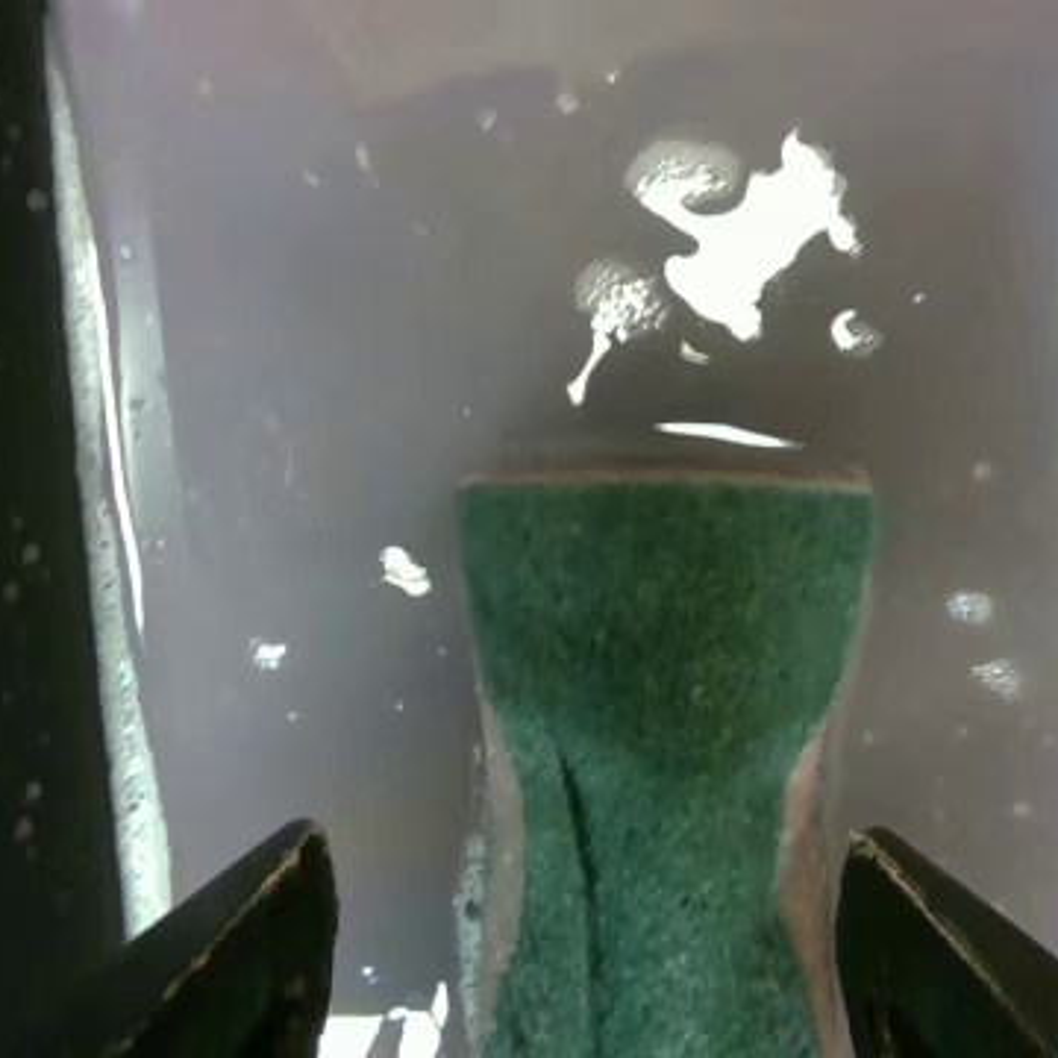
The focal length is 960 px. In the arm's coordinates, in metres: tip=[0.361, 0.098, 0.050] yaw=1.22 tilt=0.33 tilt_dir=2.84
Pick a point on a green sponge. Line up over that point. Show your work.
Green sponge: at (665, 586)
Where the gripper would land: (584, 801)
Error right in the picture ≈ 0.010 m
Error up in the picture ≈ 0.026 m
Picture right, in the arm's axes = (cos(yaw), sin(yaw)) = (cos(1.22), sin(1.22)) = (0.344, 0.939)
Picture up, in the arm's axes = (-sin(yaw), cos(yaw)) = (-0.939, 0.344)
Move = error right × picture right + error up × picture up = 0.010 × (0.344, 0.939) + 0.026 × (-0.939, 0.344) = (-0.021, 0.018) m
Goal = tip + move = (0.361, 0.098) + (-0.021, 0.018) = (0.340, 0.116) m
Length of the move = √((-0.021)² + 0.018²) = 0.028 m
Lined up before moving (within 0.02 m)? 0.028 ≥ 0.02, so no
